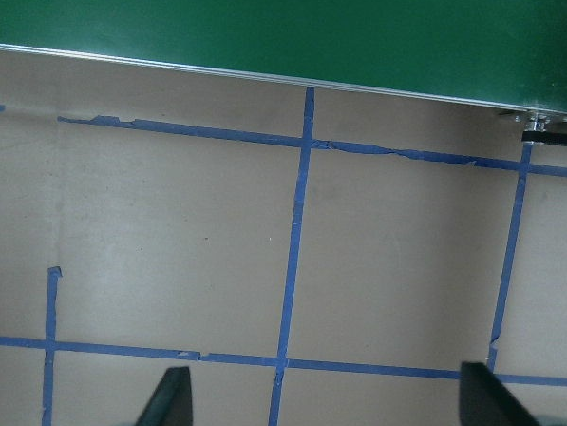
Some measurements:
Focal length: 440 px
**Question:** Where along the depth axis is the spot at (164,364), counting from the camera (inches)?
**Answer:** 18.9

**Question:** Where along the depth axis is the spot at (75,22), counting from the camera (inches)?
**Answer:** 14.6

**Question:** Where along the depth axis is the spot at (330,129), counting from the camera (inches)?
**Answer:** 18.1

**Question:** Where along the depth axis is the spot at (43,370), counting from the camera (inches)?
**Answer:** 18.7

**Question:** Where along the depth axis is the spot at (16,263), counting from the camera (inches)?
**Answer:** 18.1

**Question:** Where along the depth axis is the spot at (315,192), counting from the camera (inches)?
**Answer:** 18.4

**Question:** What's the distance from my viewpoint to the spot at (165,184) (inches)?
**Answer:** 18.0

